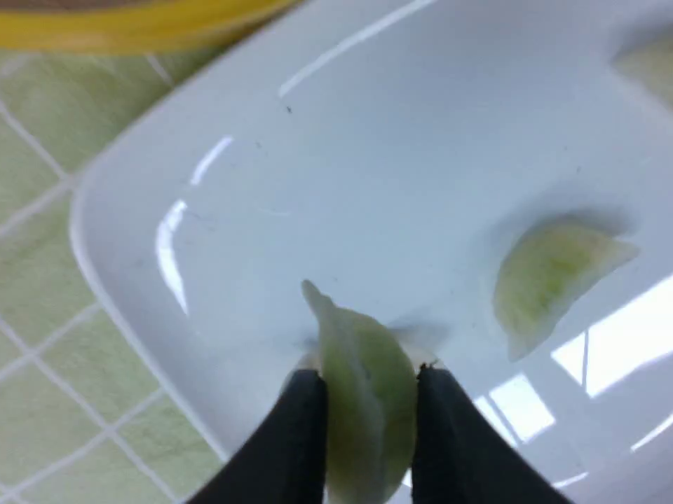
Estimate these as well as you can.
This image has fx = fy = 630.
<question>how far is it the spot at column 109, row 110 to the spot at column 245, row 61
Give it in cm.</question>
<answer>5 centimetres</answer>
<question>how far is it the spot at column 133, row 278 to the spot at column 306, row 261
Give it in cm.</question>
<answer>6 centimetres</answer>
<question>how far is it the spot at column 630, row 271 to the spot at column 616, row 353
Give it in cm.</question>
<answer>3 centimetres</answer>
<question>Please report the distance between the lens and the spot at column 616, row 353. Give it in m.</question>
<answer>0.24 metres</answer>
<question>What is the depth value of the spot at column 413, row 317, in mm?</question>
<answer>226 millimetres</answer>
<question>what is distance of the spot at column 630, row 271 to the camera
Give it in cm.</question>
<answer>23 centimetres</answer>
